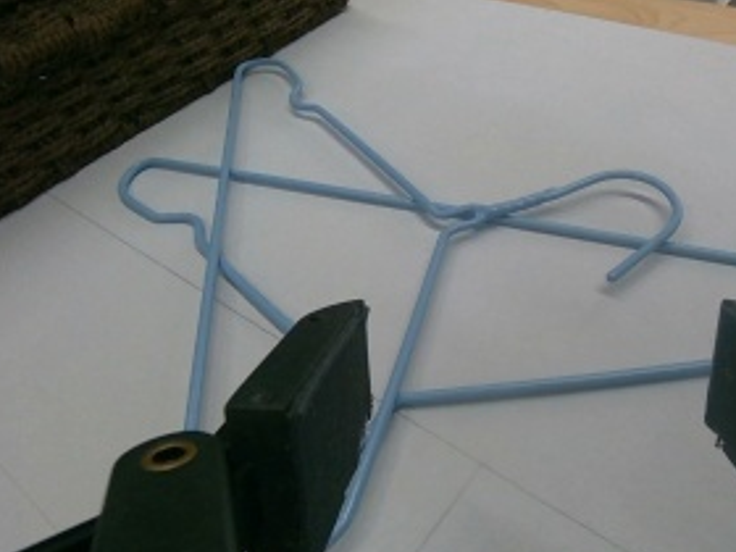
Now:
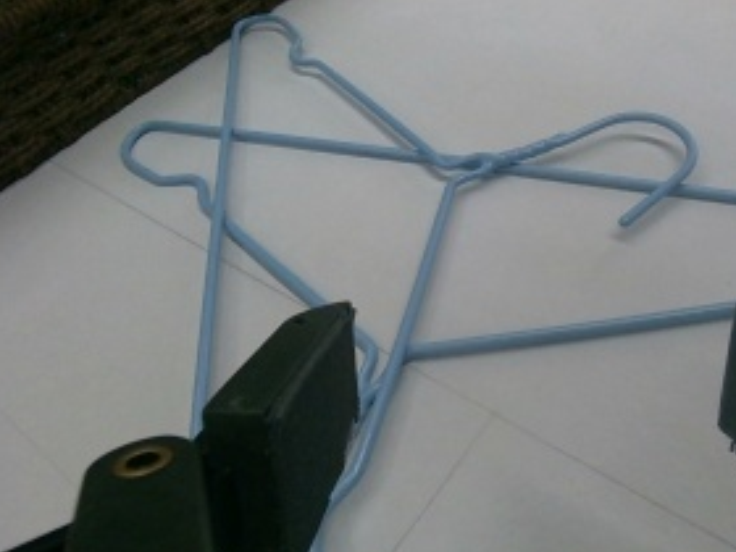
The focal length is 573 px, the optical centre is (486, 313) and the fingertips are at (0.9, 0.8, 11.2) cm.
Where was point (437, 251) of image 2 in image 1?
[430, 299]
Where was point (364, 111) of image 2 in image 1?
[361, 158]
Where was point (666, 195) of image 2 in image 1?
[652, 252]
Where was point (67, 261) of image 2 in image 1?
[59, 295]
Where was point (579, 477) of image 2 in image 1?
[564, 530]
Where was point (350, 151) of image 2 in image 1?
[347, 196]
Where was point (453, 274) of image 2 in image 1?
[444, 323]
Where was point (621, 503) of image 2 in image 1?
out of view
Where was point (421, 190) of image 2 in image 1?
[415, 238]
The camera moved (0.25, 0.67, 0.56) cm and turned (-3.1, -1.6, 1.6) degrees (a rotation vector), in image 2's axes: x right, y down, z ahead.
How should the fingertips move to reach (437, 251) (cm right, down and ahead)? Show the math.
In image 1: (430, 299)
Lens distortion: small
Without the rotation = (430, 299) rotated by (3.1, 1.6, -1.6) degrees = (445, 269)
Parallax in y = 269 − 251 = 18 px
Pixels from centre = 269 − 313 = -44 px
Depth = (focal length × move down − pixels from centre × move ahead) / parallax = (573 × 0.67 − (-44) × 0.56) / 18 = (383.91 − (-24.64)) / 18 = 408.55 / 18 = 22.7 cm
Right of the camera = (x − centre x) × depth / focal length = (437 − 486) × 22.7 / 573 = -1.9 cm
Down from the camera = (y − centre y) × depth / focal length = (251 − 313) × 22.7 / 573 = -2.5 cm
From the fingertips = (right, down, depth) − fingertips = (-1.9, -2.5, 22.7) − (0.9, 0.8, 11.2) = (-2.8, -3.3, 11.5) cm
Would the fingertips close on that exact spot? no
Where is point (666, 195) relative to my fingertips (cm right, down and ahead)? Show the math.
In image 1: (652, 252)
Lens distortion: small
Without the rotation = (652, 252) rotated by (3.1, 1.6, -1.6) degrees = (669, 215)
Parallax in y = 215 − 195 = 20 px
Pixels from centre = 215 − 313 = -98 px
Depth = (focal length × move down − pixels from centre × move ahead) / parallax = (573 × 0.67 − (-98) × 0.56) / 20 = (383.91 − (-54.88)) / 20 = 438.79 / 20 = 21.9 cm
Right of the camera = (x − centre x) × depth / focal length = (666 − 486) × 21.9 / 573 = 6.9 cm
Down from the camera = (y − centre y) × depth / focal length = (195 − 313) × 21.9 / 573 = -4.5 cm
From the fingertips = (right, down, depth) − fingertips = (6.9, -4.5, 21.9) − (0.9, 0.8, 11.2) = (6.0, -5.3, 10.7) cm
Would the fingertips close on that exact spot? no
